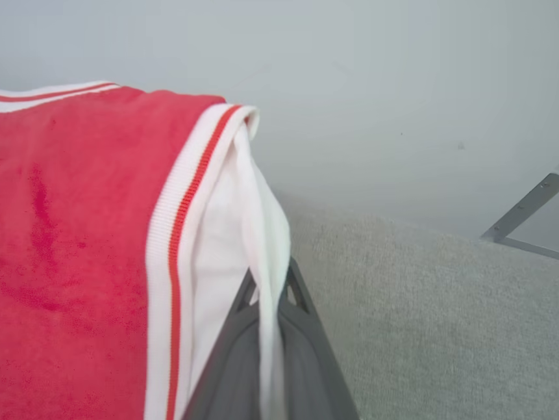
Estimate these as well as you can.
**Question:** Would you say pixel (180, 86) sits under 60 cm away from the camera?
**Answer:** Yes

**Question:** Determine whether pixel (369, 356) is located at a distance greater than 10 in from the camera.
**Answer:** No

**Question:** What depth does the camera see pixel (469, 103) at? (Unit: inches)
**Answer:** 12.6 in

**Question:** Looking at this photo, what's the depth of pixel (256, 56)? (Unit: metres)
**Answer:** 0.336 m

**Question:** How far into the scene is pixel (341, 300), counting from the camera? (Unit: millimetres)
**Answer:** 217 mm

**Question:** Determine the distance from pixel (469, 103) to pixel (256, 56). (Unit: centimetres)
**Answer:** 22.0 cm

